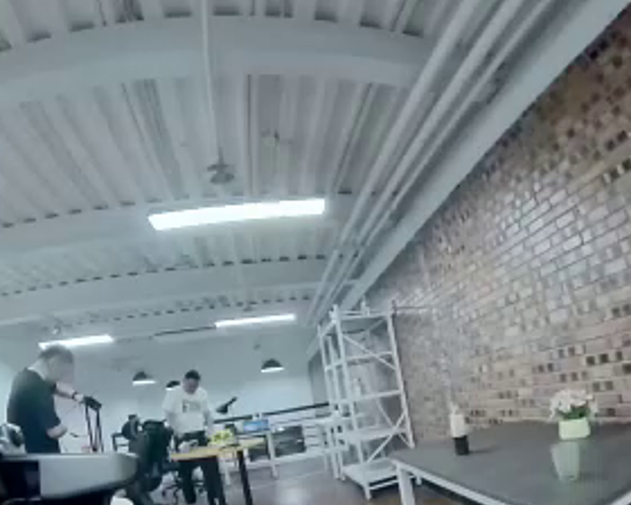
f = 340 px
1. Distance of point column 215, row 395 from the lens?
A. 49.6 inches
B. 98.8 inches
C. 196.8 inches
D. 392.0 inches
C.
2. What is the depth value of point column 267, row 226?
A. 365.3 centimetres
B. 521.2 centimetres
A.
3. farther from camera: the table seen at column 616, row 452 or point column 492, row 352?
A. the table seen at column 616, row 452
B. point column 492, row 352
B.
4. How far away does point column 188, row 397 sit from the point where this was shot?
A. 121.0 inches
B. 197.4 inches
A.
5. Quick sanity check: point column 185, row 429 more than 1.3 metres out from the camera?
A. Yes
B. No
A.
